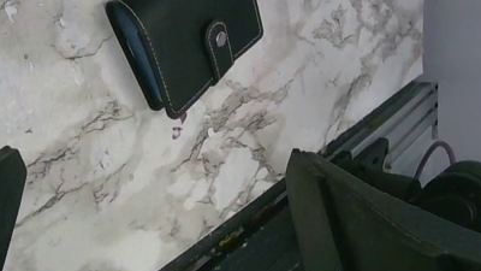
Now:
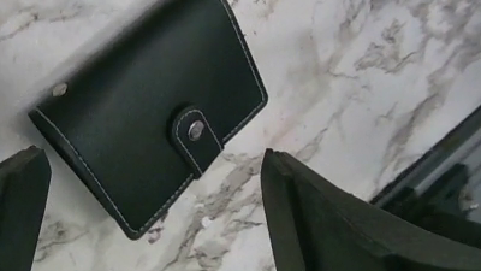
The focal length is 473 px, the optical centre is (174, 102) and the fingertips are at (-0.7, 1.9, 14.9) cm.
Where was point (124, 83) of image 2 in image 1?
out of view
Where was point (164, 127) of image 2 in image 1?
[199, 31]
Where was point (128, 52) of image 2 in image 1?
out of view
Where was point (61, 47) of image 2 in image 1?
out of view
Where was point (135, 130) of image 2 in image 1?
[181, 29]
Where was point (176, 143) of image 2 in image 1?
[206, 46]
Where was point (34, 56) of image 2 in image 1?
out of view
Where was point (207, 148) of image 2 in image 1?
[224, 58]
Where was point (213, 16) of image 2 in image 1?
out of view
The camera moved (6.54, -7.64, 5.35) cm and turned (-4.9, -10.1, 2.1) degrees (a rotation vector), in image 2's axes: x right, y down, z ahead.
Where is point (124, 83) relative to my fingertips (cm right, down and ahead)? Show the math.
In image 1: out of view, so can't triangulate
Depth by eye ≈ 20.0 cm
Right of the camera = (x - centre x) · depth / focal length = (124 - 174) · 20.0 / 473 = -2.1 cm
Down from the camera = (y - centre y) · depth / focal length = (83 - 102) · 20.0 / 473 = -0.8 cm
Offset = (right, down, depth) - fingertips = (-2.1, -0.8, 20.0) - (-0.7, 1.9, 14.9) = (-1.4, -2.7, 5.1) cm
Is that point where the fingertips would close? no
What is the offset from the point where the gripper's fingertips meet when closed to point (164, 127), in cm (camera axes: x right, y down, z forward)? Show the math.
In image 1: (199, 31)
Lens distortion: small
Without the rotation = (199, 31) rotated by (4.9, 10.1, -2.1) degrees = (282, -16)
Shift in y = -16 - 127 = -143 px
Pixels from centre = -16 - 102 = -118 px
Depth = (focal length · move down - pixels from centre · move ahead) / shift = (473 · (-7.64) - (-118) · 5.35) / (-143) = (-3613.72 - (-631.3)) / (-143) = -2982.42 / (-143) = 20.9 cm
Right of the camera = (x - centre x) · depth / focal length = (164 - 174) · 20.9 / 473 = -0.4 cm
Down from the camera = (y - centre y) · depth / focal length = (127 - 102) · 20.9 / 473 = 1.1 cm
Offset = (right, down, depth) - fingertips = (-0.4, 1.1, 20.9) - (-0.7, 1.9, 14.9) = (0.3, -0.8, 6.0) cm
Is that point where the fingertips would close? no
